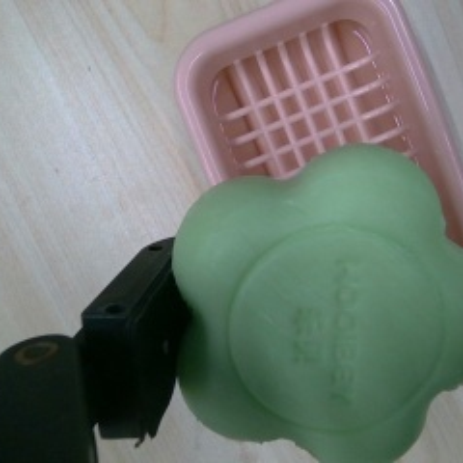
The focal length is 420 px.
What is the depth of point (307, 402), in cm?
6.5
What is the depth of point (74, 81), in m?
0.178
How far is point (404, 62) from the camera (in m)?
0.143
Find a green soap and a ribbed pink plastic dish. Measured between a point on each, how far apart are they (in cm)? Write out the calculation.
Green soap: at (346, 303), depth ≈ 6.2 cm
Ribbed pink plastic dish: at (303, 81), depth ≈ 15.8 cm
Difference across the image ≈ 6.7 cm
Depth difference = 15.8 − 6.2 = 9.6 cm
Total distance = √(difference across the image² + depth difference²) = √(6.7² + 9.6²) = 11.7 cm
